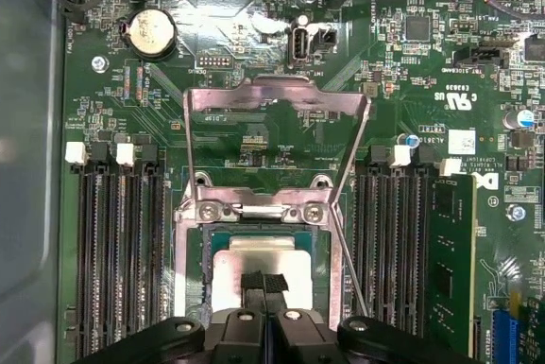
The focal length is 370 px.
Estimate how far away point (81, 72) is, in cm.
16.9
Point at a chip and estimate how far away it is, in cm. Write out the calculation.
Pixel: (417, 24)
Edges: (405, 28), (429, 28)
Apparent size = 429 − 405 = 24 px
True size ≈ 1.1 cm
Distance from the camera = focal length × true size ÷ apparent size = 370 × 1.1 ÷ 24 = 17.0 cm
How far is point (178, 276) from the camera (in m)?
0.168
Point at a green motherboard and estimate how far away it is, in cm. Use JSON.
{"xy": [443, 224], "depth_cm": 15.8}
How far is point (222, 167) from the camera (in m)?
0.171
